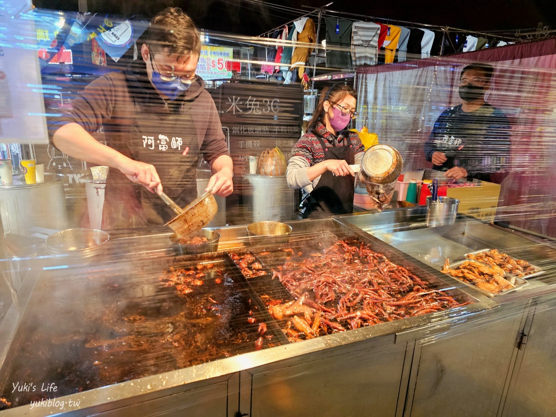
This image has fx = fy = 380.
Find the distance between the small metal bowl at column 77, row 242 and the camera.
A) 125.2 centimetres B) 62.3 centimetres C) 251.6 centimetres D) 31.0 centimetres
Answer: A
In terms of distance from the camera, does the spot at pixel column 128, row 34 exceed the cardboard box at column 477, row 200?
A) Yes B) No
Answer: B
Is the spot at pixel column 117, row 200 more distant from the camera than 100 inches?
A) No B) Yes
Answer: A
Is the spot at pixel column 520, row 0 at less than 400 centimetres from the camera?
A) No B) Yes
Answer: B
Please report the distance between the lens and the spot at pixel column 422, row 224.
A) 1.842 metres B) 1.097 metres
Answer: A
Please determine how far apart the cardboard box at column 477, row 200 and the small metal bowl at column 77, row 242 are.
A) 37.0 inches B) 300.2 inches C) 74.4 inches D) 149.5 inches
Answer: C
